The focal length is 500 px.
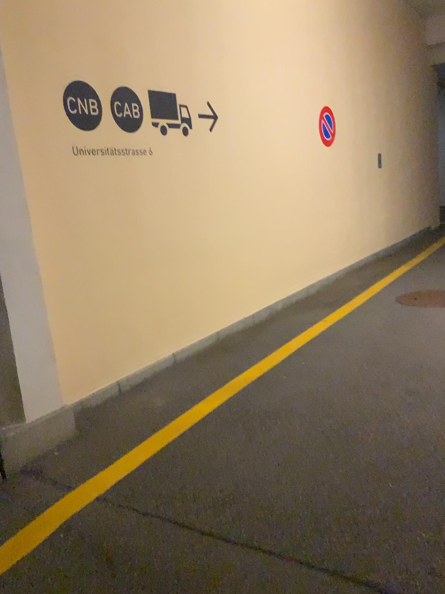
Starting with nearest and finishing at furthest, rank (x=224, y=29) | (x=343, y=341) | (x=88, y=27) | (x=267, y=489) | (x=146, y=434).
(x=267, y=489) < (x=146, y=434) < (x=88, y=27) < (x=343, y=341) < (x=224, y=29)

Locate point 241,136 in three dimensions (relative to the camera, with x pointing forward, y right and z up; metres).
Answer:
(4.96, 0.19, 1.58)

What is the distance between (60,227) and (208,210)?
1.61 meters

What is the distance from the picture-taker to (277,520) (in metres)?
2.18

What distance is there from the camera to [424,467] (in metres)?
2.44

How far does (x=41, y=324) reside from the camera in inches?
116

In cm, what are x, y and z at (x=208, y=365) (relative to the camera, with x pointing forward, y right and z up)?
(414, -12, -56)

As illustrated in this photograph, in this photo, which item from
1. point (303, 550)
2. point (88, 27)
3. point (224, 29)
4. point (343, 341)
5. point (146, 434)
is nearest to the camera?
point (303, 550)

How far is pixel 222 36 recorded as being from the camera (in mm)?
4715

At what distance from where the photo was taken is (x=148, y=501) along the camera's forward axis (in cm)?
243

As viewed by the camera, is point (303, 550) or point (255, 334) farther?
point (255, 334)

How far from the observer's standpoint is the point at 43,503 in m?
2.52

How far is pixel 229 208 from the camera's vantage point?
4875 millimetres

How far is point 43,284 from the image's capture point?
3268 millimetres

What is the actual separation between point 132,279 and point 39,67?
5.17 feet

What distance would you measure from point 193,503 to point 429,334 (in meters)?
2.75

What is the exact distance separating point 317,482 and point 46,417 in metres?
1.63

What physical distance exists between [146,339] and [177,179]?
137cm

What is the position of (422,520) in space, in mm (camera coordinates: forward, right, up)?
(2090, 822, -917)

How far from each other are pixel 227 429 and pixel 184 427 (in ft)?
0.91

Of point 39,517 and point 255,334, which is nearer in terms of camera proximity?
point 39,517

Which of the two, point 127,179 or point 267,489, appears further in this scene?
point 127,179

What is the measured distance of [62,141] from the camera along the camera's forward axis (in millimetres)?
3332
